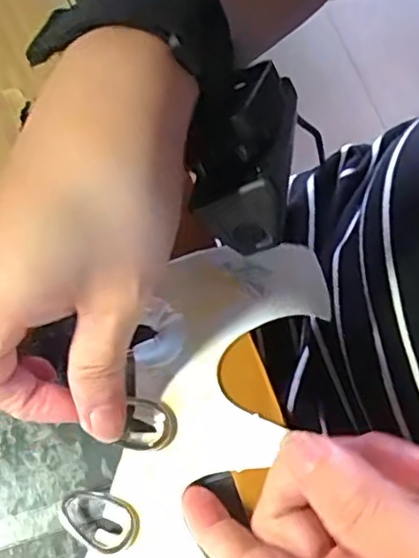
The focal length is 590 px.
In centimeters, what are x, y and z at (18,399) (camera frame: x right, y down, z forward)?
(-6.9, 4.4, 20.5)

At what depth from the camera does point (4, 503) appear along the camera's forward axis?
21.3 cm

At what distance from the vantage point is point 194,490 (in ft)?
0.683

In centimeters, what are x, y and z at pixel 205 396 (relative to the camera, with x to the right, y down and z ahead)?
(-0.2, 4.7, 22.9)

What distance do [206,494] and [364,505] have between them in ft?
0.250

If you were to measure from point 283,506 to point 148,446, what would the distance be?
0.057m

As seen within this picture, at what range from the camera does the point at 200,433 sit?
0.221 metres

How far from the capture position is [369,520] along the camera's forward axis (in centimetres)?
14.3

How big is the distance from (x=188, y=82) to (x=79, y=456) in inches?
5.45

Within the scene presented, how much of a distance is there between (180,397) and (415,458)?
3.55 inches

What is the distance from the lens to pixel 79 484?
21.6 cm

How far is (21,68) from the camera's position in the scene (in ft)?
0.993

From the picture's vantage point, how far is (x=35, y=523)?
21.1 centimetres

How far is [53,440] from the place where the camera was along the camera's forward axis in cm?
22.2

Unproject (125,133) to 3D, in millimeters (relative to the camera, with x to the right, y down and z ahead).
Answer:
(-25, -41, 178)

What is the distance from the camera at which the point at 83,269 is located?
17.4 cm

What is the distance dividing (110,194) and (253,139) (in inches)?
2.30
